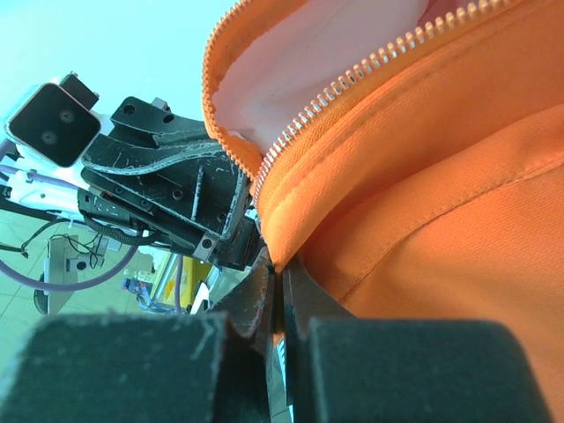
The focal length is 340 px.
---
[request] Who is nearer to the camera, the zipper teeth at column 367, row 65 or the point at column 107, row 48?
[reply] the zipper teeth at column 367, row 65
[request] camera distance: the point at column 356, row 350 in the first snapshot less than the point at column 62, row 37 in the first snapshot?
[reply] yes
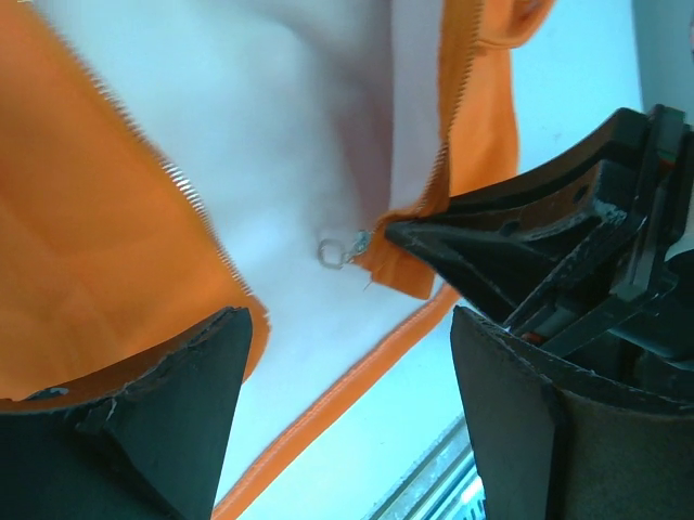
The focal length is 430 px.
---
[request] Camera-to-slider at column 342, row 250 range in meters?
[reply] 0.270 metres
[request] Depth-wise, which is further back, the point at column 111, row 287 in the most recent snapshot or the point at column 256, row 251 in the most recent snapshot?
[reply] the point at column 256, row 251 in the most recent snapshot
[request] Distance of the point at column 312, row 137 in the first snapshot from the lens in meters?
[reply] 0.113 metres
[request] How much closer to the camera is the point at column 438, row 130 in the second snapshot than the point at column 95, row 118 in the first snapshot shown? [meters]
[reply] 0.041 metres
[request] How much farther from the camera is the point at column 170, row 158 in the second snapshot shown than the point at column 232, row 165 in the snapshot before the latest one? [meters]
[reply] 0.052 metres
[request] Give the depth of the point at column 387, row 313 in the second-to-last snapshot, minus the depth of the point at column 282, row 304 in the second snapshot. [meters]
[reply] -0.104 metres
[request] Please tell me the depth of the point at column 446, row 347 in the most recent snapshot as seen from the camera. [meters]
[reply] 0.340 metres
